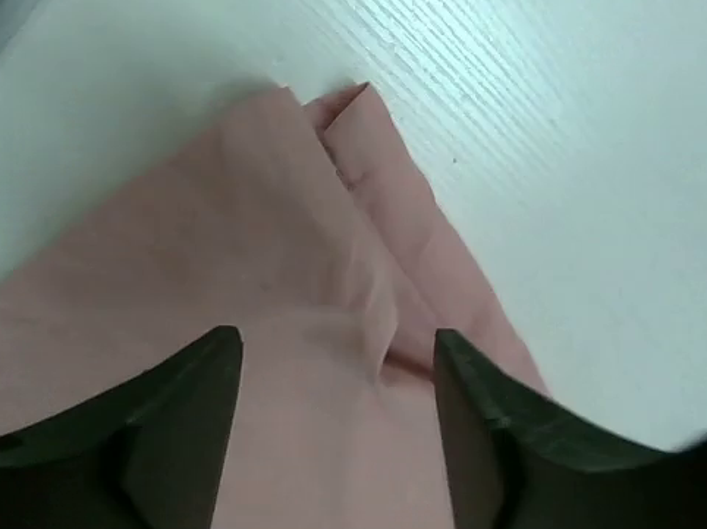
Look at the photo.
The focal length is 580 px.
What is the distance between the surface at (x=697, y=220) and the surface at (x=41, y=32), measured point to point?
Answer:
Approx. 0.29 m.
Measure the surface at (x=399, y=183) to the leg hems seen at (x=338, y=198), straight line.
Answer:
Approx. 0.03 m.
Quick sanity check: the surface at (x=44, y=324) more than 0.15 m out from the camera? Yes or no?
Answer:
Yes.
How far into the scene is the leg hems seen at (x=338, y=198), counting from the camera?
Answer:
Approx. 0.24 m.
Order the surface at (x=41, y=32) and the surface at (x=248, y=350) by distance to the camera: which is closest?
Answer:
The surface at (x=41, y=32).
For this image, is the surface at (x=399, y=183) less than 0.4 m away from the camera? Yes or no?
Answer:
Yes.
So how far away from us is the surface at (x=173, y=371) in this picture?
Answer:
Approx. 0.11 m.
Now find how far the surface at (x=173, y=371) is from the surface at (x=44, y=324).
Answer:
Approx. 0.17 m.
